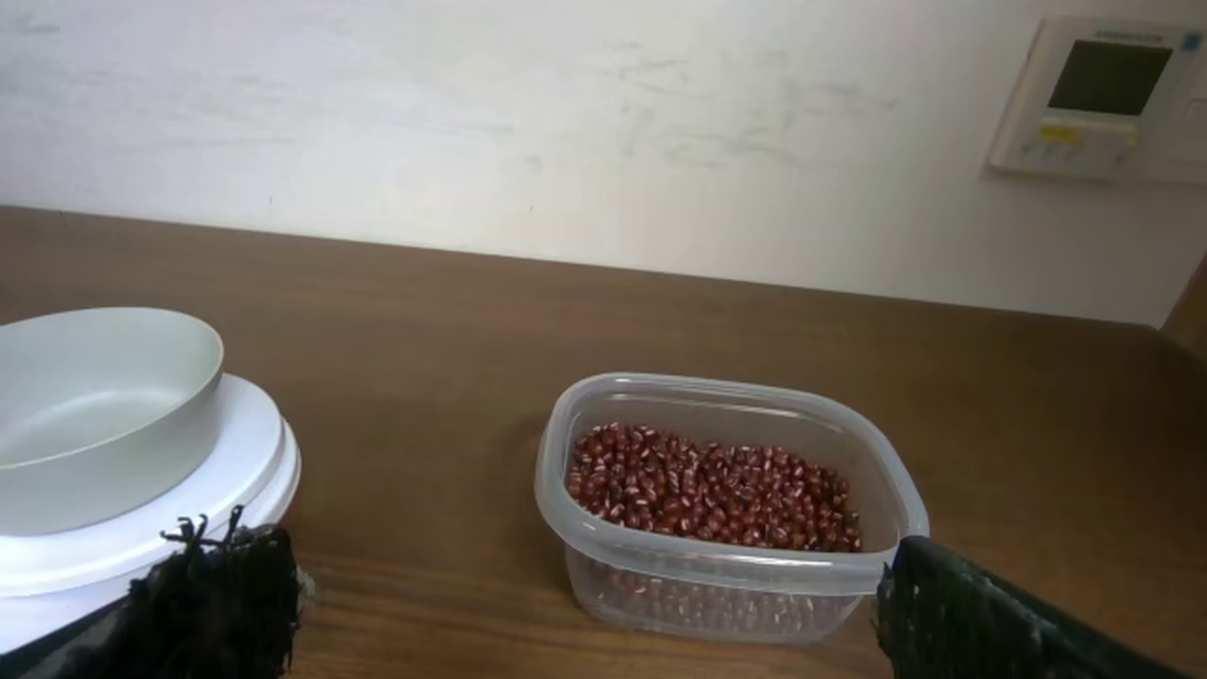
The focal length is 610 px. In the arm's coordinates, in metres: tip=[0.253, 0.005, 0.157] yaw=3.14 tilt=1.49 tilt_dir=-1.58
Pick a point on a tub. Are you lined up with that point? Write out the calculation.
Tub: pixel (727, 500)
Going straight down, the gripper lands: below the picture
Error right in the picture ≈ 0.067 m
Error up in the picture ≈ 0.141 m
Picture right, in the arm's axes = (cos(yaw), sin(yaw)) = (cos(3.14), sin(3.14)) = (-1.000, 0.002)
Picture up, in the arm's axes = (-sin(yaw), cos(yaw)) = (-0.002, -1.000)
Move = error right × picture right + error up × picture up = 0.067 × (-1.000, 0.002) + 0.141 × (-0.002, -1.000) = (-0.067, -0.141) m
Target = tip + move = (0.253, 0.005) + (-0.067, -0.141) = (0.186, -0.136) m
Length of the move = √((-0.067)² + (-0.141)²) = 0.156 m
Lined up (within 0.02 m)? 0.156 ≥ 0.02, so no
